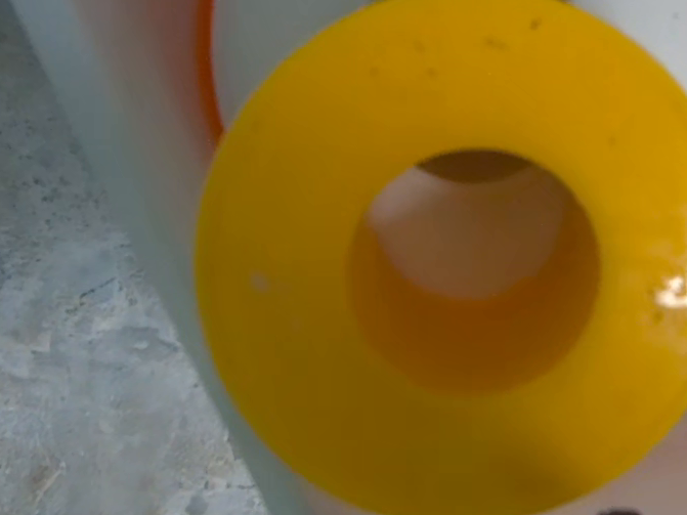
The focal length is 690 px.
**Question:** what depth is pixel (57, 286) at
**Answer:** 17.1 centimeters

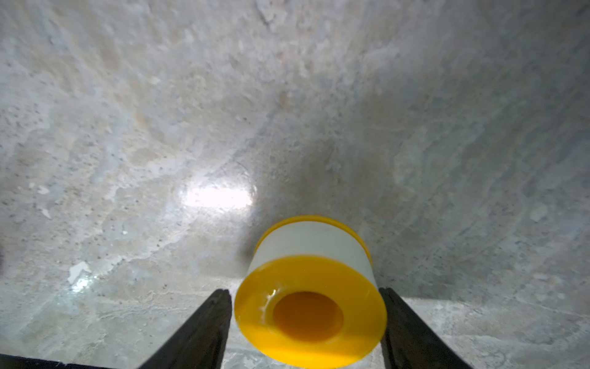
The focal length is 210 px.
**Question:** what depth is pixel (88, 33) at
**Answer:** 7.2 centimeters

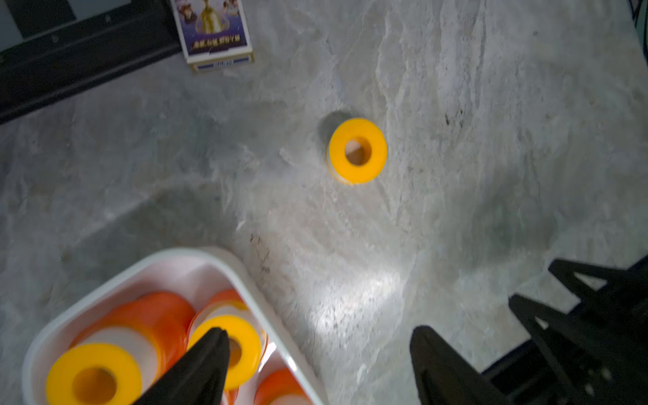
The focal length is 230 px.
**Question:** what depth is pixel (402, 241) at
**Answer:** 25.3 centimeters

